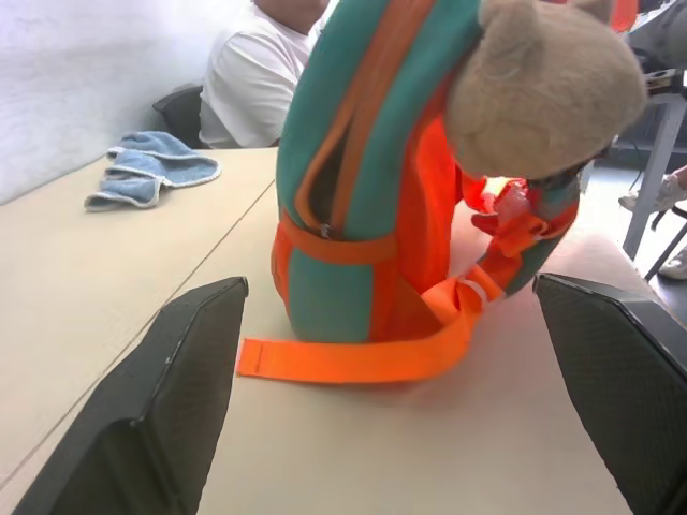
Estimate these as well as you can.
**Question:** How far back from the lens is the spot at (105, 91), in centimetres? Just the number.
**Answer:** 71.0

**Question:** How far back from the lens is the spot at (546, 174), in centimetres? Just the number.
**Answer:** 18.2

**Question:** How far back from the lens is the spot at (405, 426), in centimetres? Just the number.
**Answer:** 24.1

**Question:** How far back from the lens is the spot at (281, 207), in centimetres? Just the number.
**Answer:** 23.5

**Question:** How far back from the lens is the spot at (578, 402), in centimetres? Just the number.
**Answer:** 8.5

